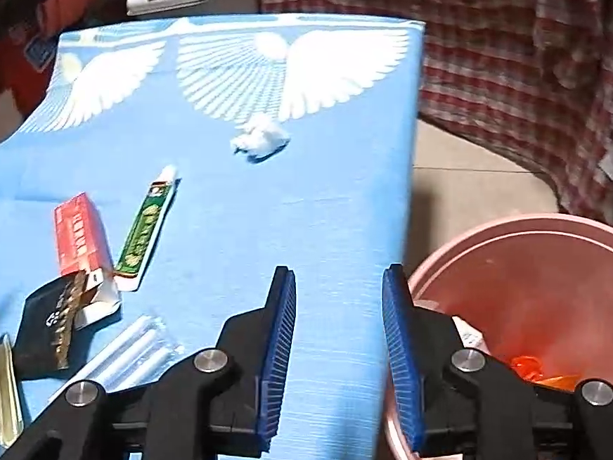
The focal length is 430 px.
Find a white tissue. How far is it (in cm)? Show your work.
Pixel: (261, 138)
Edges: (245, 152), (276, 121)
Apparent size = √((276 - 245)² + (152 - 121)²) = 44 px
Physical size ≈ 3.5 cm
Depth = focal length × physical size / apparent size = 430 × 3.5 / 44 = 34.2 cm
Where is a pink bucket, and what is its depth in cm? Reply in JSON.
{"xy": [562, 290], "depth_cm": 35.2}
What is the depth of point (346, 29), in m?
0.472
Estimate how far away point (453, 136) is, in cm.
80.6
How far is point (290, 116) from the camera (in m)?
0.384
